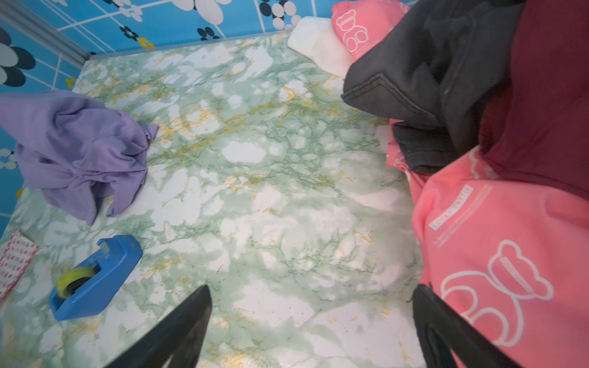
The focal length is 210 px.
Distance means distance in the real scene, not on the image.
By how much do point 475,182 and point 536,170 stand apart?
0.033m

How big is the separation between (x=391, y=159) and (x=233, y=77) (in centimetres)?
34.2

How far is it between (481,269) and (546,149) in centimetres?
8.3

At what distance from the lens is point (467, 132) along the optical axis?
160mm

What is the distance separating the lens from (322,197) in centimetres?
29.9

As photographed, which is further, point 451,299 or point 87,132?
point 87,132

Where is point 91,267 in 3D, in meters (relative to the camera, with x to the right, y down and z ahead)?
(-0.326, 0.124, 0.309)

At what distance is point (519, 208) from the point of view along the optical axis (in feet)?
0.456

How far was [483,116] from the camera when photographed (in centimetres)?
14.5

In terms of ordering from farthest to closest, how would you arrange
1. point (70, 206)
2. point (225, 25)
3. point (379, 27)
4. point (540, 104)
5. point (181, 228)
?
1. point (225, 25)
2. point (70, 206)
3. point (181, 228)
4. point (379, 27)
5. point (540, 104)

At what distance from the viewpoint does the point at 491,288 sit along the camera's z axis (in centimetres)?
13.1

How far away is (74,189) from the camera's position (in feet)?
1.181

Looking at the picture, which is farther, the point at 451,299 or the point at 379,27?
the point at 379,27

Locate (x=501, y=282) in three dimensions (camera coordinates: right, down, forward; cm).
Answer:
(12.2, 6.2, 13.0)

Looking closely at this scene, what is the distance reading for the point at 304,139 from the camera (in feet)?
1.093

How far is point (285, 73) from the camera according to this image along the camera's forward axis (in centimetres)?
38.1

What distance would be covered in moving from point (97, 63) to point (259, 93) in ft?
1.587

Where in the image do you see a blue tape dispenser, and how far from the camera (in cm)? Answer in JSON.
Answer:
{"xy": [95, 277], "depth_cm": 30.2}
